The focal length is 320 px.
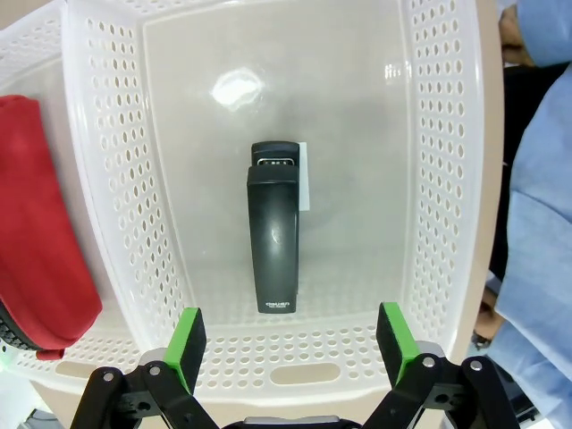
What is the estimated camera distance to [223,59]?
0.199 m

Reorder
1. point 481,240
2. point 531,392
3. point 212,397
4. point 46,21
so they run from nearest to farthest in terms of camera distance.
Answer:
point 46,21, point 212,397, point 481,240, point 531,392

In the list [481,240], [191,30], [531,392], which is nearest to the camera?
[191,30]

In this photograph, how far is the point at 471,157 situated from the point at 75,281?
302mm

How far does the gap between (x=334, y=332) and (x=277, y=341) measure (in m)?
0.049

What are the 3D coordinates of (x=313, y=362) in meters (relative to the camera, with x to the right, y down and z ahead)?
(0.021, 0.110, 0.238)

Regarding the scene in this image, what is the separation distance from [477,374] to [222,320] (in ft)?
0.749

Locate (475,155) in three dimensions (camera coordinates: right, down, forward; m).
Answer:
(0.102, -0.036, 0.154)

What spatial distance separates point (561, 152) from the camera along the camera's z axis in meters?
0.210

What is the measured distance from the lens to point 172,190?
0.233m

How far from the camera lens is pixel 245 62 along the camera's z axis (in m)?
0.199

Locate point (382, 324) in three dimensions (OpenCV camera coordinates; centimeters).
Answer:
(4.0, 4.3, 12.8)

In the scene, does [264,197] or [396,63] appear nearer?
[264,197]

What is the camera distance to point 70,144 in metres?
0.215

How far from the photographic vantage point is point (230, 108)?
21.2 cm

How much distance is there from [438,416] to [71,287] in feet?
1.474

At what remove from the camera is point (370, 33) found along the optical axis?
19.1cm

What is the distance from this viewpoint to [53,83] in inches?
7.68

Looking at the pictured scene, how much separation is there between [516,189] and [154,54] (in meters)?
0.347

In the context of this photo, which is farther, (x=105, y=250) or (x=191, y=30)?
(x=191, y=30)

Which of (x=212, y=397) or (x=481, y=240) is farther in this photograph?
(x=481, y=240)

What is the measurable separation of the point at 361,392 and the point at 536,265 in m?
0.216

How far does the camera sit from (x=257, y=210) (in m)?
0.177
